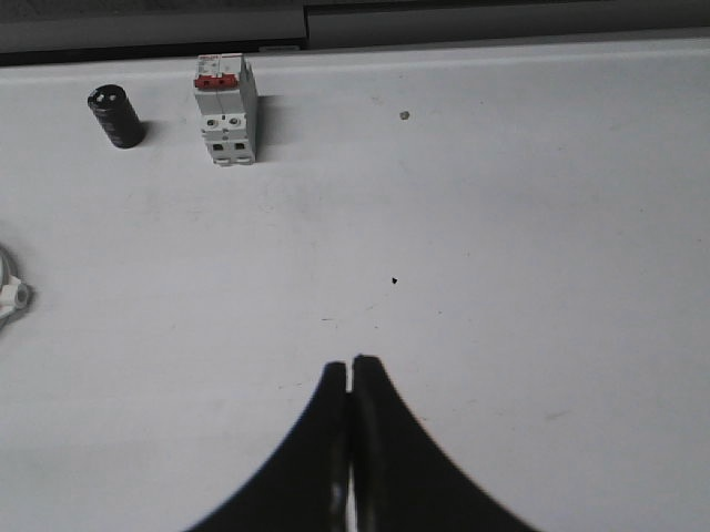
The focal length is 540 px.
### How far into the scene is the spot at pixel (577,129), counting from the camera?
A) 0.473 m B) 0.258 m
A

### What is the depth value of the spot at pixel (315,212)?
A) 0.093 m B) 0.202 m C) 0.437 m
C

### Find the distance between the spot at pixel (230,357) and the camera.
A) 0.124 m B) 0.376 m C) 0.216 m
B

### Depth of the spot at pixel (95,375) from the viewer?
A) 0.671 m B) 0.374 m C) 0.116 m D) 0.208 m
B

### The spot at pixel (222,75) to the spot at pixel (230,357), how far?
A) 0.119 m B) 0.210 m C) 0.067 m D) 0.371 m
B

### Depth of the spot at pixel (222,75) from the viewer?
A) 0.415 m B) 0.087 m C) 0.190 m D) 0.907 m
A

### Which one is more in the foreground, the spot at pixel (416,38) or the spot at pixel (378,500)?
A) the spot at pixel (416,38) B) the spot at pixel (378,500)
B

